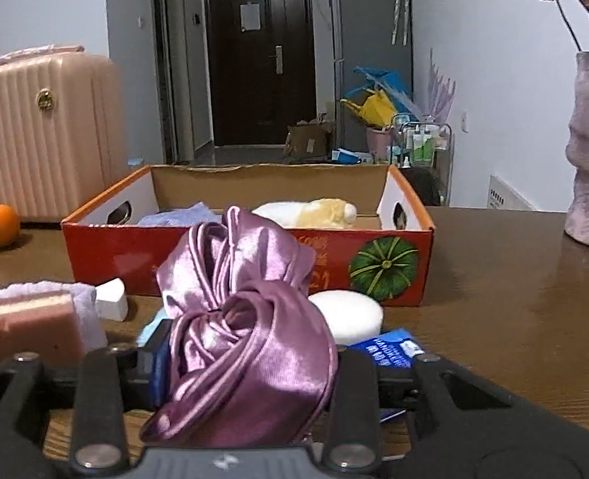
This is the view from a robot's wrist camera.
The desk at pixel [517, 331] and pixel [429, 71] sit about 2.369 meters from each other.
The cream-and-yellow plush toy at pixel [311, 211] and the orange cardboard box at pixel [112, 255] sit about 0.195 meters from each other.
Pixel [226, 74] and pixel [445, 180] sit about 3.365 meters from each other.
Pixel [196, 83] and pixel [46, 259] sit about 4.232 meters from each other.
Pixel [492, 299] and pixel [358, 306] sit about 0.157 meters from each other.
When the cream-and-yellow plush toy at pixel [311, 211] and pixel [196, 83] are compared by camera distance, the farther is pixel [196, 83].
